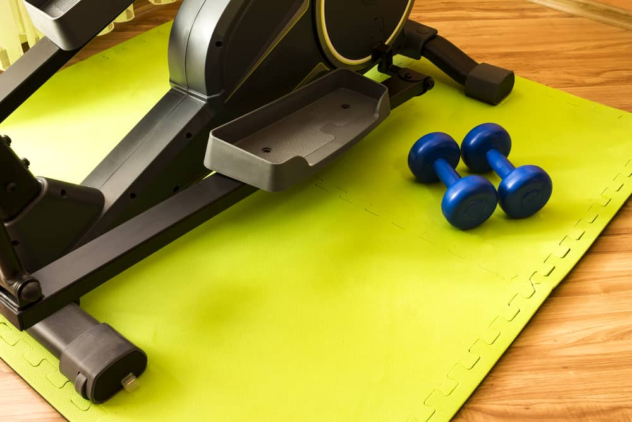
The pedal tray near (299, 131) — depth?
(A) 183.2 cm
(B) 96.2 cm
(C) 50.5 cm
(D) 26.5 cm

A

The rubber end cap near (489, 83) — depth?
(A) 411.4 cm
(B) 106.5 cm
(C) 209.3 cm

C

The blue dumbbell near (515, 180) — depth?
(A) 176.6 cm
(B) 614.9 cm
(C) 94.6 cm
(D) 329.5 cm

A

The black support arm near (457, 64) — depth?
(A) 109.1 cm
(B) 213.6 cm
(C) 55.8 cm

B

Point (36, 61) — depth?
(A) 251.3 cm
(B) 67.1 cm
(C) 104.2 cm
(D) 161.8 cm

D

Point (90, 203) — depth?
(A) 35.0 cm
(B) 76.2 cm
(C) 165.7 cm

C

